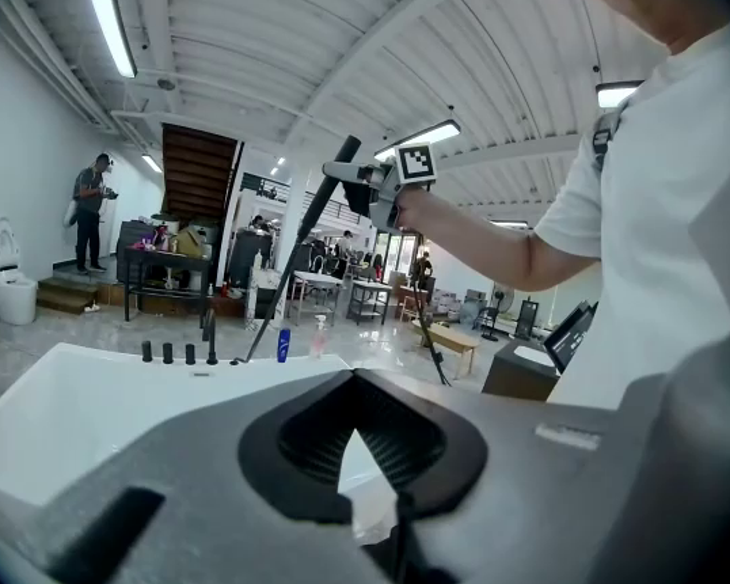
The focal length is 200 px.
Q: Which is more close to camera, the surface at (x=514, y=327) or the surface at (x=451, y=266)?
A: The surface at (x=514, y=327).
Q: is the surface at (x=352, y=299) further away than 2 m from cam
A: Yes.
Q: Which is farther away in this picture, the surface at (x=315, y=270) or the surface at (x=238, y=121)?
A: The surface at (x=315, y=270).
Q: How far does the camera sit from the surface at (x=524, y=204)? I need it in metres.
A: 3.31 m.
Q: From where this photo was taken, how far away is the surface at (x=281, y=357)? I need it in metres.
A: 1.01 m.
